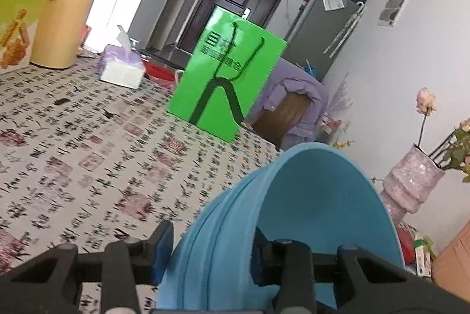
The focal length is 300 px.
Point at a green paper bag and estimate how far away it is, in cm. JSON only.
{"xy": [229, 76], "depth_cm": 66.8}
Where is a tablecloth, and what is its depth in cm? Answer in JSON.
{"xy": [53, 168], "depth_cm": 38.6}
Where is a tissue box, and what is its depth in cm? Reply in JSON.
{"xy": [122, 70], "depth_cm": 69.4}
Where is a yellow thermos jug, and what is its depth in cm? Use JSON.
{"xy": [67, 7], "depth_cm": 55.4}
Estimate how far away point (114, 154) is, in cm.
48.5
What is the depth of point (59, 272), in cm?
7.5
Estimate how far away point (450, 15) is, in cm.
119.7
